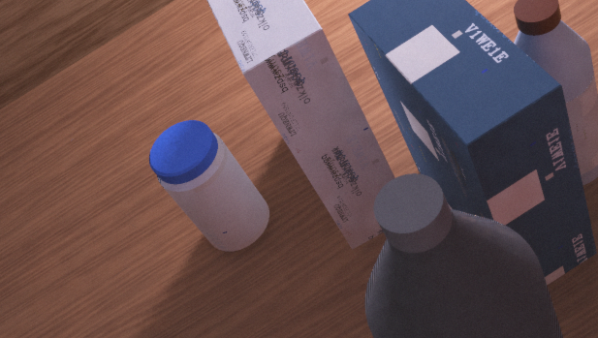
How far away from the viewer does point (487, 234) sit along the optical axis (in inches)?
15.12

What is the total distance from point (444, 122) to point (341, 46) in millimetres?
385

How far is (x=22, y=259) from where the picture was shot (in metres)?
0.882

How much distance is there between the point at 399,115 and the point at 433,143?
0.239 feet

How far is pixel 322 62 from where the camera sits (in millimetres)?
582

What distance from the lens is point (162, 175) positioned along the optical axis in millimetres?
697

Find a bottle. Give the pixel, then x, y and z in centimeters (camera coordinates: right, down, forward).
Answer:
[461,301], at (7.1, 5.8, 37.0)

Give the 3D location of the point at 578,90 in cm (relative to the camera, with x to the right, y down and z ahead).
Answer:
(20.0, -5.6, 60.7)

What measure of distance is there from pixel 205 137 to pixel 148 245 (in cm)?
17.5

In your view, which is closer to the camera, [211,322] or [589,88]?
[589,88]

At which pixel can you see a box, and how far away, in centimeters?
(479, 116), 51.3 centimeters

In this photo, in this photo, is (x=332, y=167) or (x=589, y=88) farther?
(x=332, y=167)

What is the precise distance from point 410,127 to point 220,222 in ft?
0.634

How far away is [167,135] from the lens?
0.722 meters

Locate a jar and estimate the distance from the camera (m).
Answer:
(209, 185), 0.706 m

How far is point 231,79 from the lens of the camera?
92.8 centimetres

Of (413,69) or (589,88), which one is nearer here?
(413,69)

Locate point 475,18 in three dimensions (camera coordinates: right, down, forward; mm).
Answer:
(117, -100, 563)

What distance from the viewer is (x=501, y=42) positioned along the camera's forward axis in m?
0.542

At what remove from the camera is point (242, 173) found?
0.744 metres
